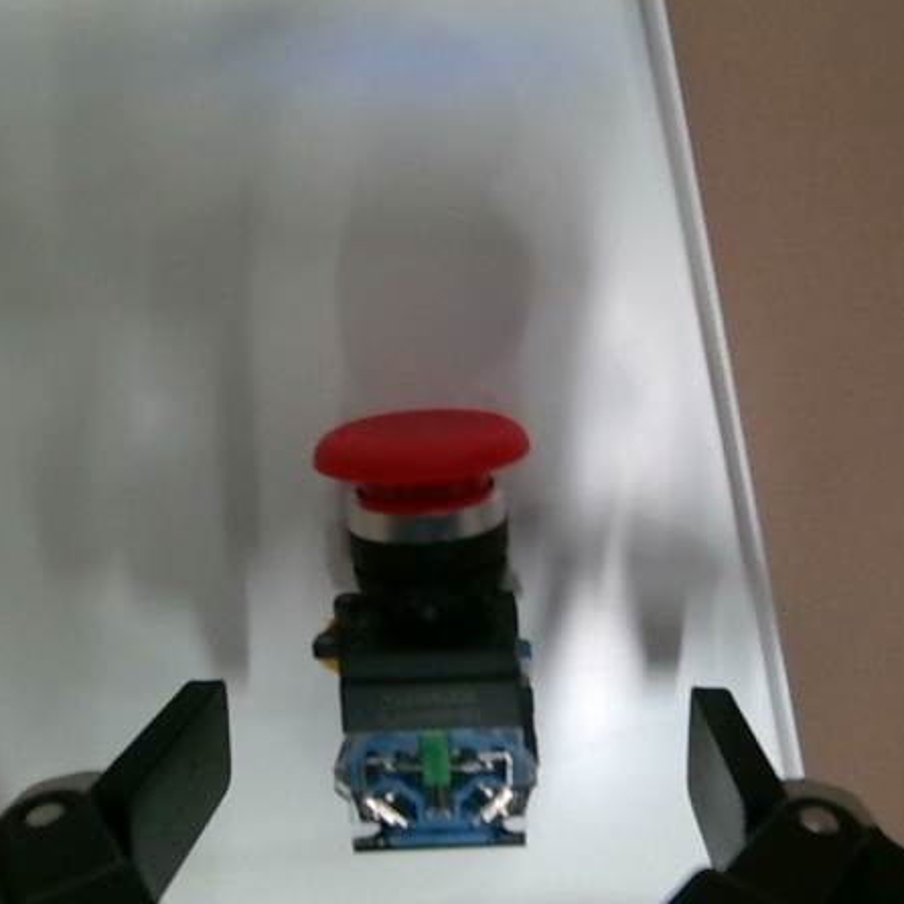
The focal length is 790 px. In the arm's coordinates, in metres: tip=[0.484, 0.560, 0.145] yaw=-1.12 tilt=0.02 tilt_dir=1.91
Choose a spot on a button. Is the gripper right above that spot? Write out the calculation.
Button: pixel (422, 633)
Going straight down, the gripper lands at: (466, 706)
Gap right in the image ≈ -0.006 m
Gap up in the image ≈ 0.024 m
Image right, in the arm's axes = (cos(yaw), sin(yaw)) = (cos(-1.12), sin(-1.12)) = (0.436, -0.900)
Image up, in the arm's axes = (-sin(yaw), cos(yaw)) = (0.900, 0.436)
Move = gap right × image right + gap up × image up = -0.006 × (0.436, -0.900) + 0.024 × (0.900, 0.436) = (0.019, 0.016) m
Goal = tip + move = (0.484, 0.560) + (0.019, 0.016) = (0.503, 0.576) m
Distance to move = √(0.019² + 0.016²) = 0.025 m
Lined up (within 0.02 m)? 0.025 ≥ 0.02, so no
